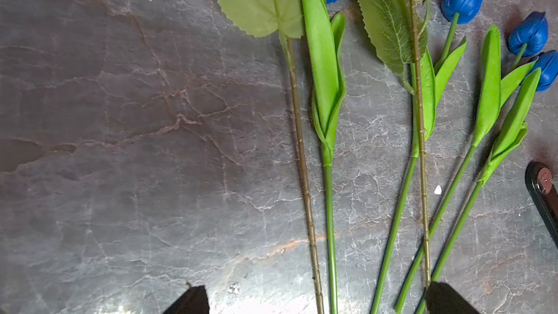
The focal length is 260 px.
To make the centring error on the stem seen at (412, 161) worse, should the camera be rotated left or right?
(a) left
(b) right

a

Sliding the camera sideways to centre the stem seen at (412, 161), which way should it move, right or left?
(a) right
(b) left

a

